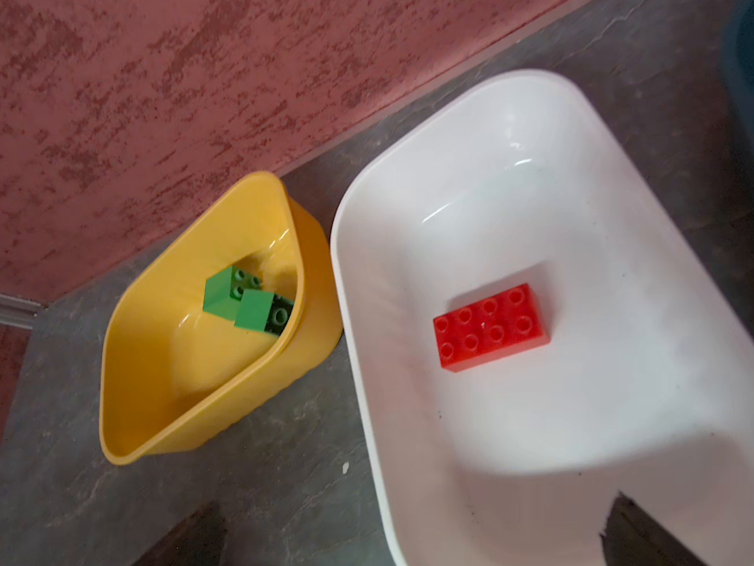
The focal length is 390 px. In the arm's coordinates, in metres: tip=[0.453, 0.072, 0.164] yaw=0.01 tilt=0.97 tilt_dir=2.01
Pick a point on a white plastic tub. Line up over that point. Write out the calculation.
White plastic tub: at (649, 408)
Where the gripper would land: (543, 496)
Error right in the picture ≈ 0.057 m
Error up in the picture ≈ 0.039 m
Picture right, in the arm's axes = (cos(yaw), sin(yaw)) = (cos(0.01), sin(0.01)) = (1.000, 0.010)
Picture up, in the arm's axes = (-sin(yaw), cos(yaw)) = (-0.010, 1.000)
Move = error right × picture right + error up × picture up = 0.057 × (1.000, 0.010) + 0.039 × (-0.010, 1.000) = (0.057, 0.040) m
New position = tip + move = (0.453, 0.072) + (0.057, 0.040) = (0.510, 0.112) m
Length of the move = √(0.057² + 0.040²) = 0.070 m
Lined up already (within 0.02 m)? 0.070 ≥ 0.02, so no
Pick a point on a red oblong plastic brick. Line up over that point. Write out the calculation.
Red oblong plastic brick: at (491, 329)
Where the gripper would land: (543, 496)
Error right in the picture ≈ -0.012 m
Error up in the picture ≈ 0.083 m
Picture right, in the arm's axes = (cos(yaw), sin(yaw)) = (cos(0.01), sin(0.01)) = (1.000, 0.010)
Picture up, in the arm's axes = (-sin(yaw), cos(yaw)) = (-0.010, 1.000)
Move = error right × picture right + error up × picture up = -0.012 × (1.000, 0.010) + 0.083 × (-0.010, 1.000) = (-0.013, 0.083) m
New position = tip + move = (0.453, 0.072) + (-0.013, 0.083) = (0.440, 0.155) m
Length of the move = √((-0.013)² + 0.083²) = 0.084 m
Lined up already (within 0.02 m)? 0.084 ≥ 0.02, so no
